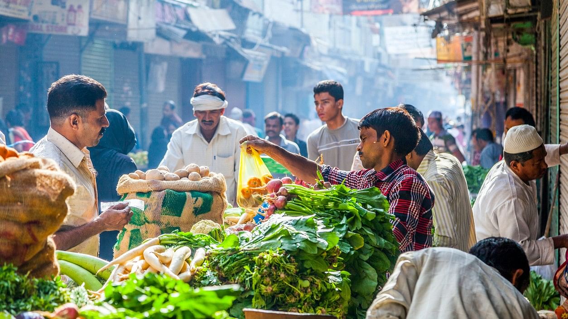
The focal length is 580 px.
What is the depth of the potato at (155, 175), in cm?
391.0
